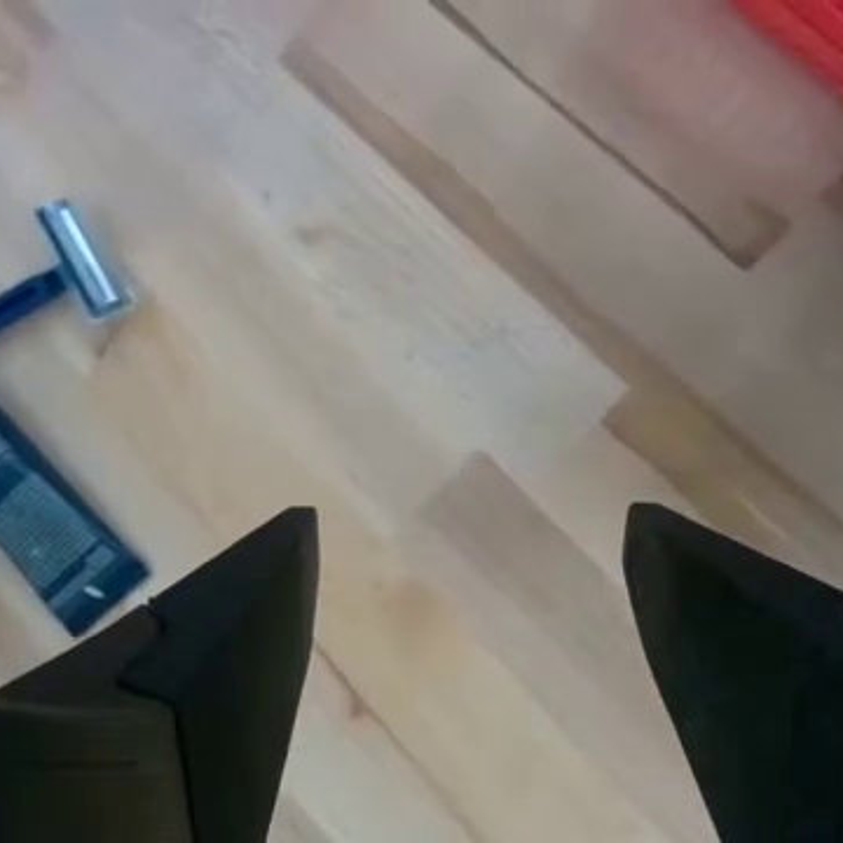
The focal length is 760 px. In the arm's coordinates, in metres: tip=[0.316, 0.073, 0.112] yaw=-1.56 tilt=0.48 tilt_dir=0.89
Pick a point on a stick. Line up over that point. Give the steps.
Stick: pixel (1, 307)
Spot straight below the gripper: (604, 459)
Offset right in the image ≈ -0.216 m
Offset up in the image ≈ 0.047 m
Image right, in the arm's axes = (cos(yaw), sin(yaw)) = (cos(-1.56), sin(-1.56)) = (0.011, -1.000)
Image up, in the arm's axes = (-sin(yaw), cos(yaw)) = (1.000, 0.011)
Move = offset right · image right + offset up · image up = -0.216 · (0.011, -1.000) + 0.047 · (1.000, 0.011) = (0.045, 0.217) m
Target = tip + move = (0.316, 0.073) + (0.045, 0.217) = (0.361, 0.290) m
Distance to move = √(0.045² + 0.217²) = 0.222 m
Lined up already (within 0.02 m)? 0.222 ≥ 0.02, so no
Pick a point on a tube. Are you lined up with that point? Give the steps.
Tube: pixel (24, 502)
Spot straight below the gripper: (604, 459)
Offset right in the image ≈ -0.194 m
Offset up in the image ≈ -0.021 m
Image right, in the arm's axes = (cos(yaw), sin(yaw)) = (cos(-1.56), sin(-1.56)) = (0.011, -1.000)
Image up, in the arm's axes = (-sin(yaw), cos(yaw)) = (1.000, 0.011)
Move = offset right · image right + offset up · image up = -0.194 · (0.011, -1.000) + (-0.021) · (1.000, 0.011) = (-0.023, 0.194) m
Target = tip + move = (0.316, 0.073) + (-0.023, 0.194) = (0.293, 0.267) m
Distance to move = √((-0.023)² + 0.194²) = 0.195 m
Lined up (within 0.02 m)? 0.195 ≥ 0.02, so no
